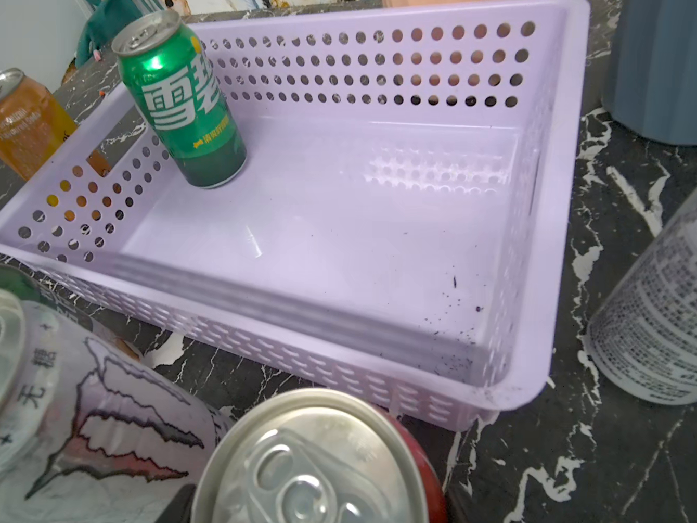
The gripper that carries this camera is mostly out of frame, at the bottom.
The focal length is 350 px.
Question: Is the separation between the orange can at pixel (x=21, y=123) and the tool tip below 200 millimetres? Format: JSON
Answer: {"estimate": false}

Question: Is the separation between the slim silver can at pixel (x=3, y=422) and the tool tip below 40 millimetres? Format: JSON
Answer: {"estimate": false}

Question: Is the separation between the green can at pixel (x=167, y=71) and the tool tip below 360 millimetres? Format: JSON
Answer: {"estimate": true}

